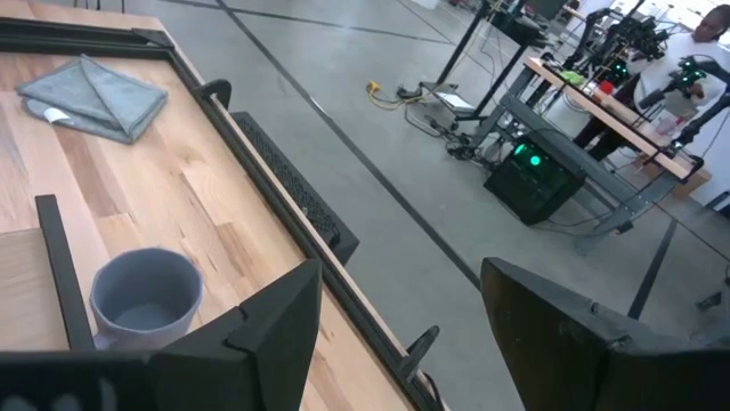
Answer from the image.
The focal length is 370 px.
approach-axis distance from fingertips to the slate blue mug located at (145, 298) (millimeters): 230
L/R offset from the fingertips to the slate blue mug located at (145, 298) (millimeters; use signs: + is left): 242
